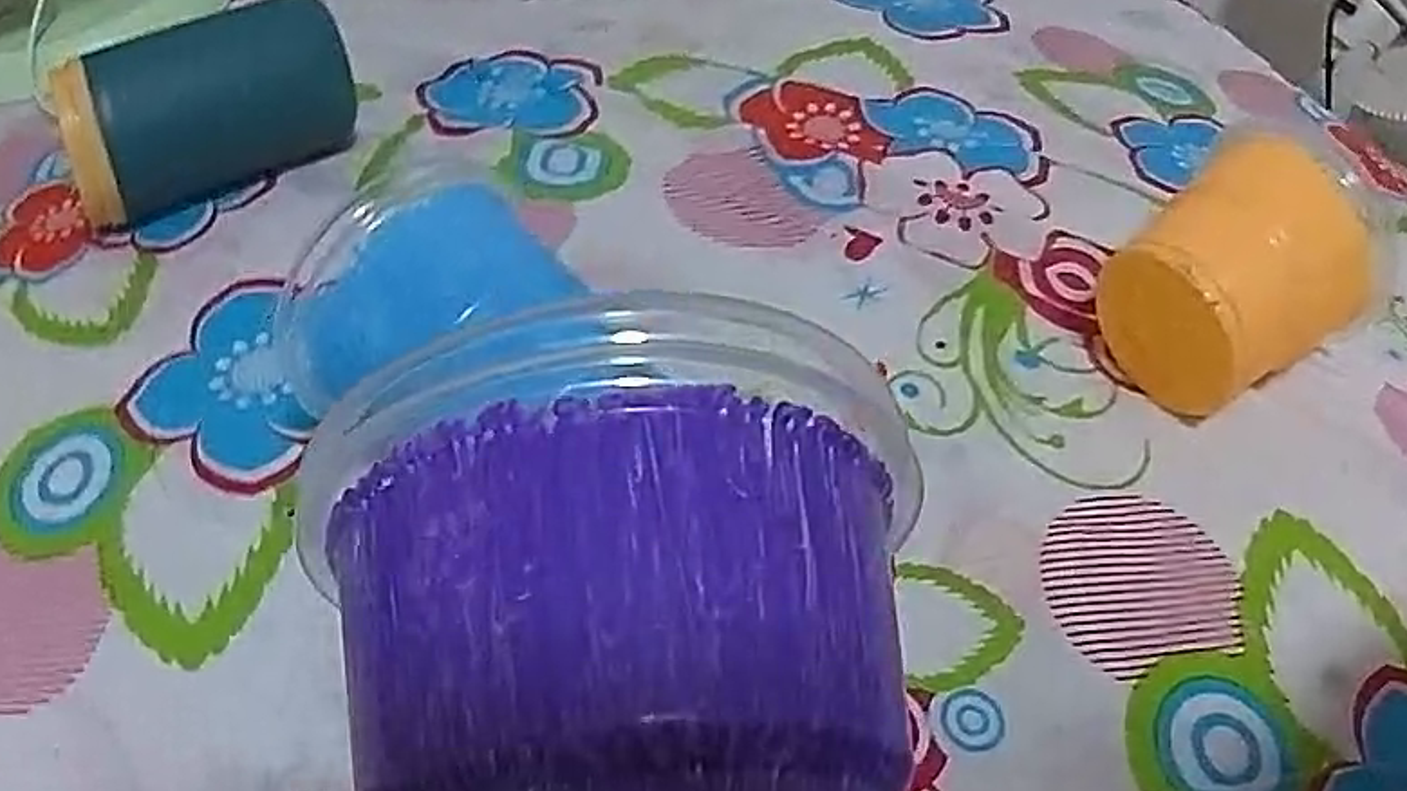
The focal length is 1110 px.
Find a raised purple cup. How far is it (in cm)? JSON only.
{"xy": [625, 770], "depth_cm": 9.6}
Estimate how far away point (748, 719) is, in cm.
9.8
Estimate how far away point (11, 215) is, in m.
0.390
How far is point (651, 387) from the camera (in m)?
0.107
